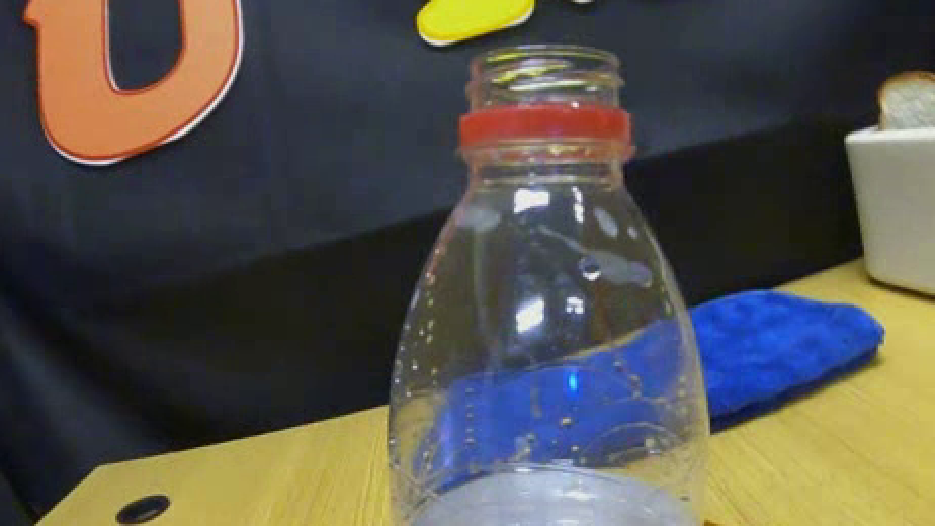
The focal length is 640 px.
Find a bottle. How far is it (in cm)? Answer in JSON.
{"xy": [549, 387], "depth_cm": 9.3}
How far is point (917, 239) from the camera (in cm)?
48.0
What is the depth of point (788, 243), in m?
0.60
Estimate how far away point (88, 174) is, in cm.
50.3
